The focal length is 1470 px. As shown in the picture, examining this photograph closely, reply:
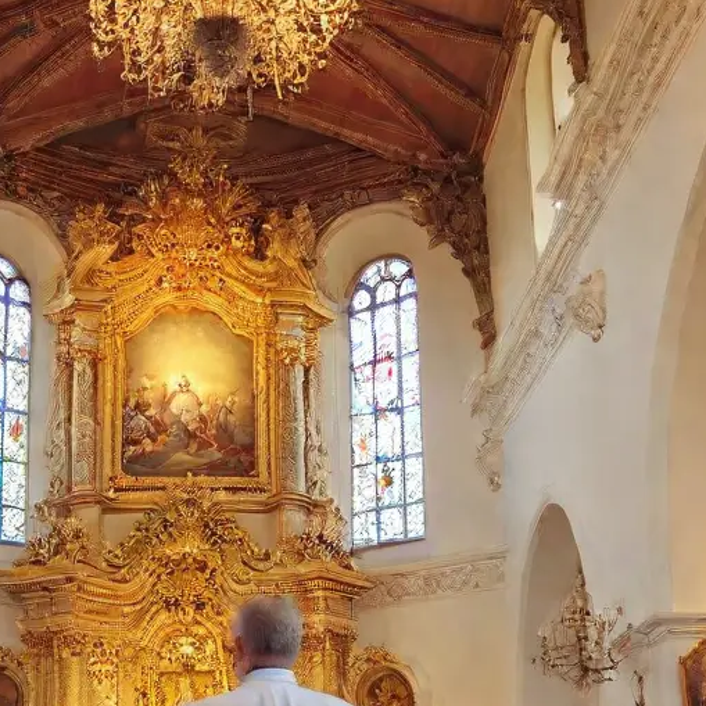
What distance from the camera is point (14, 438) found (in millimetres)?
19170

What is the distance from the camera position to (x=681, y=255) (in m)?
10.6

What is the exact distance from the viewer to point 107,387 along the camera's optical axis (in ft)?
61.6

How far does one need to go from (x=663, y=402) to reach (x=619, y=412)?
1.07 meters

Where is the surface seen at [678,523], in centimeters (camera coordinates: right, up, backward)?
(234, -124, -1080)

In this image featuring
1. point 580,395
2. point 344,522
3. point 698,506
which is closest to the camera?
point 698,506

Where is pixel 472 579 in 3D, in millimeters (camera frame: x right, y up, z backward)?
(1424, -2700, -17605)

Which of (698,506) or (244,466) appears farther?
(244,466)

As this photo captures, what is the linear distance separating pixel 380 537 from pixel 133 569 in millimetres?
3329

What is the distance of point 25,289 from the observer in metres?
20.0

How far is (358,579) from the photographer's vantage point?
1778 cm

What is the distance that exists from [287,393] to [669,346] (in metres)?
8.64

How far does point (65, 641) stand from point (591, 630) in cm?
785

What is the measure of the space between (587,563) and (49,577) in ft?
23.2

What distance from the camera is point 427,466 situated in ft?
61.2

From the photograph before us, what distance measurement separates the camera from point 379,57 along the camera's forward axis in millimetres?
17780

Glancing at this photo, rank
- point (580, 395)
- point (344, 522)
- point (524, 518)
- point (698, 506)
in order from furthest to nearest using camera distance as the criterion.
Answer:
1. point (344, 522)
2. point (524, 518)
3. point (580, 395)
4. point (698, 506)

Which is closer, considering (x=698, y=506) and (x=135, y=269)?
(x=698, y=506)

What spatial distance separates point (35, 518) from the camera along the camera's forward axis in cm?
1827

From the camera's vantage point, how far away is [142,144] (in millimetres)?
20462

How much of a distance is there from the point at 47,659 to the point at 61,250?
5825mm

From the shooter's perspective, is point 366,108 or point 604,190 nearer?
point 604,190

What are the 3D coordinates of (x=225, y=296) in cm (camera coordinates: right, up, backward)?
(-168, 74, -1940)
